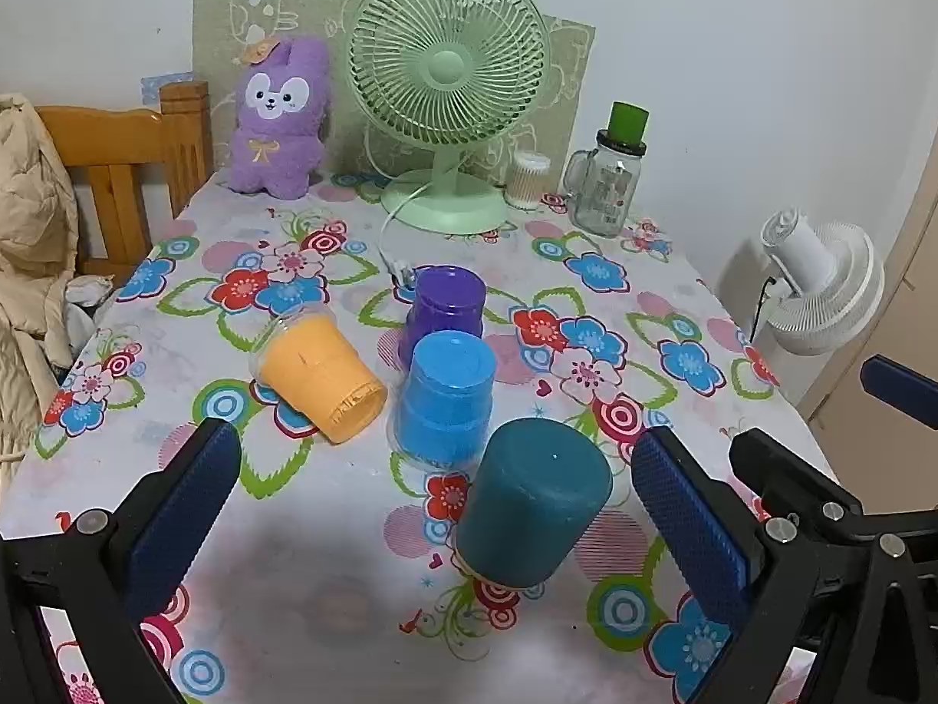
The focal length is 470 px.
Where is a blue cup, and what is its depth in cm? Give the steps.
Pixel: (442, 414)
Edges: (402, 389), (490, 409)
Size in the image = √((490 − 402)² + (409 − 389)²) = 90 px
Actual size ≈ 5.7 cm
Distance = focal length × actual size / size in the image = 470 × 5.7 / 90 = 29.8 cm
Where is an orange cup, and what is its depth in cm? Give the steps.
Pixel: (305, 358)
Edges: (292, 406), (347, 341)
Size in the image = √((347 − 292)² + (406 − 341)²) = 85 px
Actual size ≈ 5.9 cm
Distance = focal length × actual size / size in the image = 470 × 5.9 / 85 = 32.6 cm
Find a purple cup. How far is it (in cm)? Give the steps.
Pixel: (450, 295)
Edges: (409, 312), (481, 331)
Size in the image = √((481 − 409)² + (331 − 312)²) = 74 px
Actual size ≈ 5.6 cm
Distance = focal length × actual size / size in the image = 470 × 5.6 / 74 = 35.6 cm
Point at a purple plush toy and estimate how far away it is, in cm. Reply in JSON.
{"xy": [284, 91], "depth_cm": 56.3}
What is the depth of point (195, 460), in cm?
8.7
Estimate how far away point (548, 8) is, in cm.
58.7
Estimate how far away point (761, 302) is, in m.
0.734
